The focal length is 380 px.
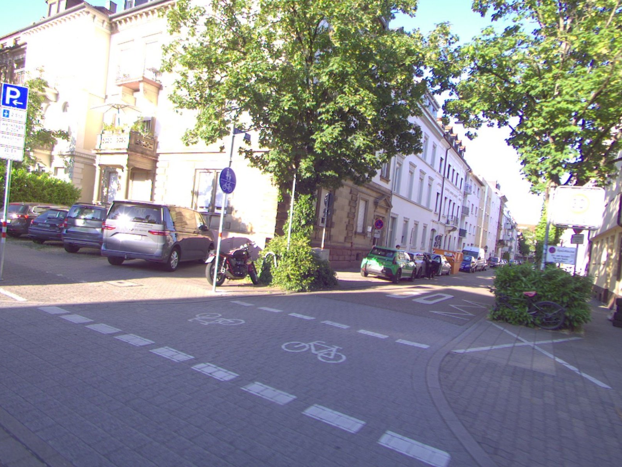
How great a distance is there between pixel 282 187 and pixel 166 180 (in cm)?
900

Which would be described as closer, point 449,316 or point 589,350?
point 589,350

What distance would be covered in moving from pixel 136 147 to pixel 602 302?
24648 millimetres

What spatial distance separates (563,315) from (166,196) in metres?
16.6

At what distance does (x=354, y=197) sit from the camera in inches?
820

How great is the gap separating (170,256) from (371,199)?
15030 mm

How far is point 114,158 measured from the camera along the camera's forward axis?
2087 centimetres

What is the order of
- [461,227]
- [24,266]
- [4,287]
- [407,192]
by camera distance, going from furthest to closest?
1. [461,227]
2. [407,192]
3. [24,266]
4. [4,287]

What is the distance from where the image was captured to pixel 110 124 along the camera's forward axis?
24218 mm

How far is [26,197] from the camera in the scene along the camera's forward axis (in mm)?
17447

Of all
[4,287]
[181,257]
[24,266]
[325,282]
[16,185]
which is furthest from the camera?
[16,185]

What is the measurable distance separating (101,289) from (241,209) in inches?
355

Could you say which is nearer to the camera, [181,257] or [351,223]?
[181,257]

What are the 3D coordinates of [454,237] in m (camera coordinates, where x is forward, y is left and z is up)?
(44.92, -16.80, -0.47)

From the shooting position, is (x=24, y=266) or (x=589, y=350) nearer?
(x=589, y=350)

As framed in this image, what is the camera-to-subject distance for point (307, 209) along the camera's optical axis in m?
12.0

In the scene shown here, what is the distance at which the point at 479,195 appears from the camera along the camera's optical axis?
58.6 meters

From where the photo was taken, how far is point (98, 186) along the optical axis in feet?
71.2

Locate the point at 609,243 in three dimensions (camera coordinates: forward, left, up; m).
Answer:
(18.26, -14.21, -0.46)

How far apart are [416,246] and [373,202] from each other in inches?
420

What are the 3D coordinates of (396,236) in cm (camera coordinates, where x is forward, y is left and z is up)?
(2812, -629, -25)

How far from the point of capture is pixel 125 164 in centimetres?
2024

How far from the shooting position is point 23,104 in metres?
7.38
